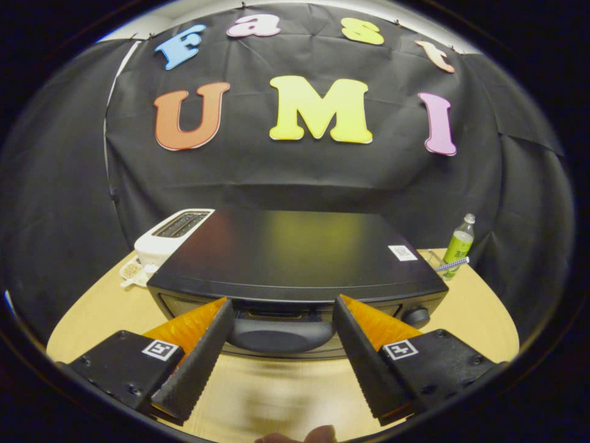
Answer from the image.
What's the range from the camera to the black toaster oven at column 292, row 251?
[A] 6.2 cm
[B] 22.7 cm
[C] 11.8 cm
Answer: [B] 22.7 cm
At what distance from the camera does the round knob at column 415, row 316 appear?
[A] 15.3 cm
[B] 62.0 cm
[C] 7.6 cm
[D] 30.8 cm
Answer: [A] 15.3 cm
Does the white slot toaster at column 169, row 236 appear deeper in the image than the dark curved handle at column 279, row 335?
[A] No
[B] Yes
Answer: [B] Yes
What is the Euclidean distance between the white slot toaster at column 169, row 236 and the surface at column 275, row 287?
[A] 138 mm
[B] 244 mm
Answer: [B] 244 mm
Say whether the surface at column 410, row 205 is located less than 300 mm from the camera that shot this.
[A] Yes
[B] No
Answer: [B] No
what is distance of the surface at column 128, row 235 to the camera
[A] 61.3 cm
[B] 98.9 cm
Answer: [A] 61.3 cm
